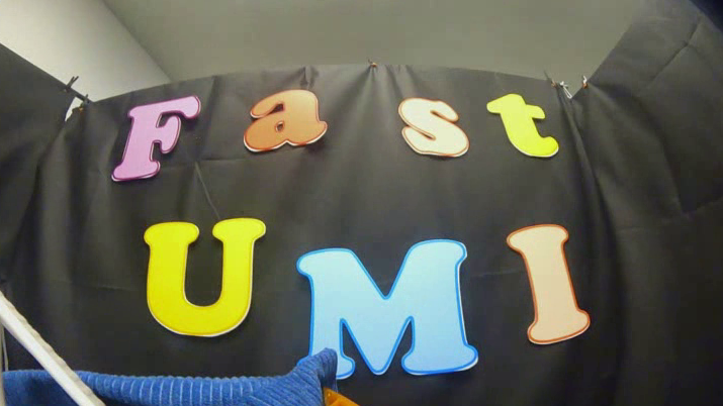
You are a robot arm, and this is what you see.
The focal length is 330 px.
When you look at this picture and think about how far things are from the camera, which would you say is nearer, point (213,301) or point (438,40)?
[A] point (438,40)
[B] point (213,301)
[B] point (213,301)

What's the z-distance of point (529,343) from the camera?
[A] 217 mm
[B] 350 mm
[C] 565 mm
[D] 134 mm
[C] 565 mm

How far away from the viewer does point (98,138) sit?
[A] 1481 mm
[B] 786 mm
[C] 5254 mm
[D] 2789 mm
[B] 786 mm

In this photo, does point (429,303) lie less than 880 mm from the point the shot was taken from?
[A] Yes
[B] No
[A] Yes

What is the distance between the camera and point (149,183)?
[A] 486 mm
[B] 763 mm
[B] 763 mm

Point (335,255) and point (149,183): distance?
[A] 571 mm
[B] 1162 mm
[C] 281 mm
[A] 571 mm

